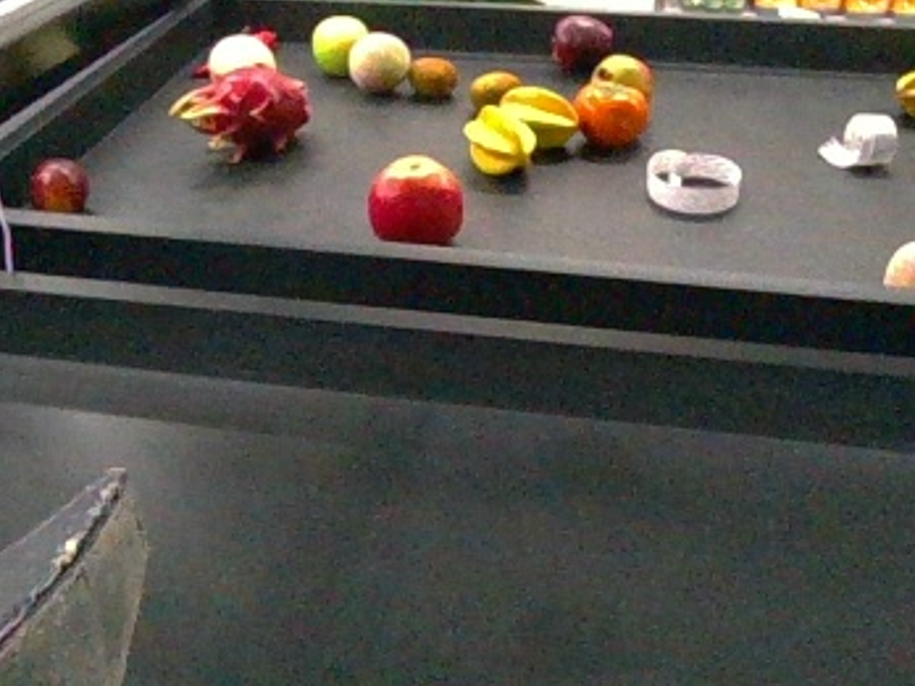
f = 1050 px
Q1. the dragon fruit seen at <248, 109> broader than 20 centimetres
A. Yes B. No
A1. B. No

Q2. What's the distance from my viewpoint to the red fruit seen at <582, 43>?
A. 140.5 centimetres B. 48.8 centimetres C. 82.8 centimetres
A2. A. 140.5 centimetres

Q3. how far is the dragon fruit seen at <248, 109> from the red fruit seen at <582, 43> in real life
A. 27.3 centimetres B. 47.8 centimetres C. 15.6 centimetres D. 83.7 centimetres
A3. B. 47.8 centimetres

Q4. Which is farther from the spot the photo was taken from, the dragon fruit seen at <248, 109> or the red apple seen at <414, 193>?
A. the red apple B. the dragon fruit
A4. B. the dragon fruit

